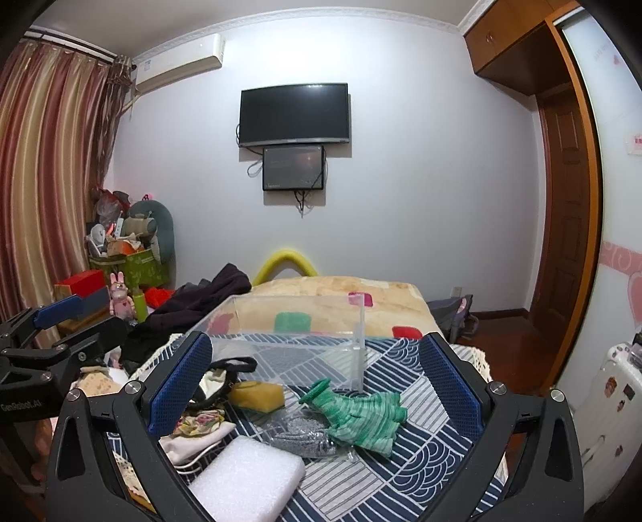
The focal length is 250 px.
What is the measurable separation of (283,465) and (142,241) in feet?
6.033

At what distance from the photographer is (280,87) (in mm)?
1322

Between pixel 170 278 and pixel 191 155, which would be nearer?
pixel 191 155

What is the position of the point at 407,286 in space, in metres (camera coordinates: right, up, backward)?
(0.376, -0.078, -0.956)

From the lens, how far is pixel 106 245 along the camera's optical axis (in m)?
1.280

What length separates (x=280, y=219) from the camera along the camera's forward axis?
163.0 centimetres

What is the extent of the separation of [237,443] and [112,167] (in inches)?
98.28

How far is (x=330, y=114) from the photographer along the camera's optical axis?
1362mm

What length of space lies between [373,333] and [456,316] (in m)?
1.083

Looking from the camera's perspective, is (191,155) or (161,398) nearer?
(161,398)

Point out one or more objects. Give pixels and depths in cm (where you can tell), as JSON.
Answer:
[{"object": "clear plastic box", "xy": [281, 333]}, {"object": "white foam block", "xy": [249, 478]}, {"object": "silver mesh scrubber", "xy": [301, 438]}, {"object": "yellow sponge", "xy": [259, 396], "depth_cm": 25.7}, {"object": "green knit cloth", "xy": [361, 414], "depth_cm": 21.9}]

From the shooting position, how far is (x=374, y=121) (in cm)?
141.2

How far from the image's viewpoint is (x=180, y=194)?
1617 millimetres

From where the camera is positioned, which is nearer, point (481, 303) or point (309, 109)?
point (309, 109)

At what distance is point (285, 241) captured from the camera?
1.666m

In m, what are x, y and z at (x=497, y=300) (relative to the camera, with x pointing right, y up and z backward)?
(1.569, -0.292, -1.687)

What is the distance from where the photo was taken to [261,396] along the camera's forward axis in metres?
0.256

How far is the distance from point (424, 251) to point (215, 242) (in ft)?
4.905
